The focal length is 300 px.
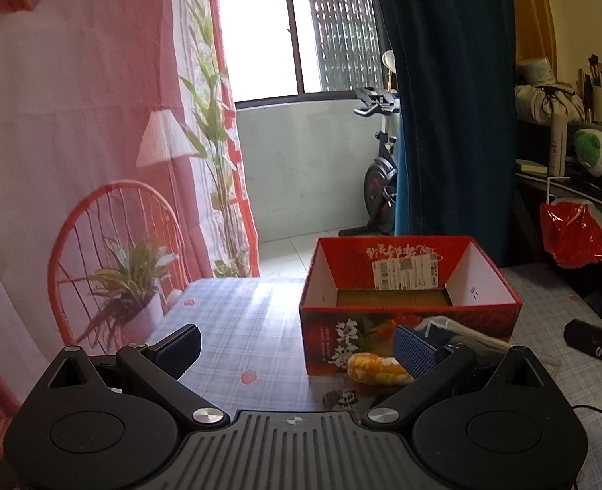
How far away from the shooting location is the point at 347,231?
219.9 cm

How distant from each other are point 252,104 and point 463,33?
1784 millimetres

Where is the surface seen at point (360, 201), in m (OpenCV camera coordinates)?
(0.466, -0.347, 2.313)

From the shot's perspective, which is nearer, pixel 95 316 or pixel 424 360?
pixel 424 360

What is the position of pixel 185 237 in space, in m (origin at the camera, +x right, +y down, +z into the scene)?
(-0.296, -0.021, 0.732)

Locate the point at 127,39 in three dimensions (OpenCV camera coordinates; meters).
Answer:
(-0.353, -0.429, 0.428)

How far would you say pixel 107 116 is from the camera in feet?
1.381

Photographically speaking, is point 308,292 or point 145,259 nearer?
point 308,292

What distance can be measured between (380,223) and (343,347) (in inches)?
68.34

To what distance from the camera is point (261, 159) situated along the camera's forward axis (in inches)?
81.21

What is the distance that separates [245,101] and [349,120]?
2.550ft

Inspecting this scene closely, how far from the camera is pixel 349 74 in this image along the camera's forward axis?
82.51 inches

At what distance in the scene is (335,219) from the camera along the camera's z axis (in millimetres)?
2339

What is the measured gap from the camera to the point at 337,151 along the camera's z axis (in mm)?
2150

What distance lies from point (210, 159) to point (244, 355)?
61.9 centimetres

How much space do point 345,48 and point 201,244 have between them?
2.083m

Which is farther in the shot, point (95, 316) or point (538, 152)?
point (538, 152)

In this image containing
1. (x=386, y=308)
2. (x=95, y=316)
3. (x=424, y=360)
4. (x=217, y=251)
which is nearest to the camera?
(x=424, y=360)

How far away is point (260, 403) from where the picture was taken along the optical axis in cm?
37.7

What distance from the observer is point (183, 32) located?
2.088 feet

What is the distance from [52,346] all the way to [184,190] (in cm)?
50.7

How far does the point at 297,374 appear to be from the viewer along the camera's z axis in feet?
1.396

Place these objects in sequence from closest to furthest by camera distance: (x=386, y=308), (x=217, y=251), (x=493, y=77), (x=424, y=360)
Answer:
1. (x=424, y=360)
2. (x=386, y=308)
3. (x=493, y=77)
4. (x=217, y=251)
